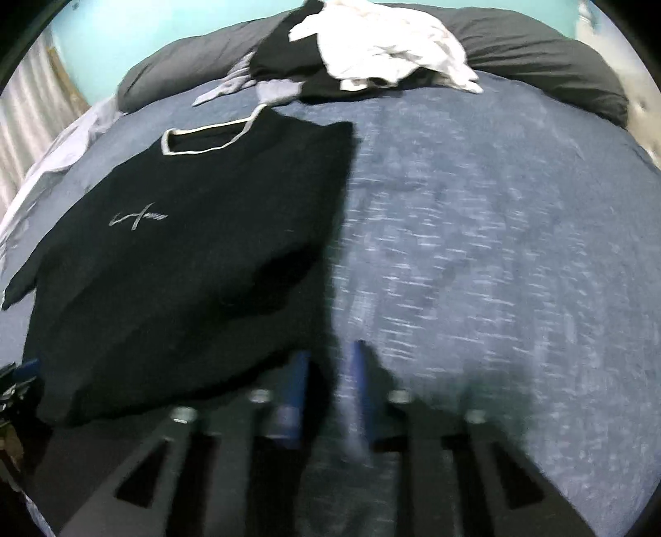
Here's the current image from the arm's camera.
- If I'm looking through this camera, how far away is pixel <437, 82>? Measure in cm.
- 31.0 centimetres
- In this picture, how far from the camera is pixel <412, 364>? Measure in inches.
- 4.7 inches
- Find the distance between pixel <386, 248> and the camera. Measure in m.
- 0.151 metres
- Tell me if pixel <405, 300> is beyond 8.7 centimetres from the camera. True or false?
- True
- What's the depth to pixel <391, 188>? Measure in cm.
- 17.6 centimetres
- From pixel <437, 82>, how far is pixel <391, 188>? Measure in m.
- 0.341 metres
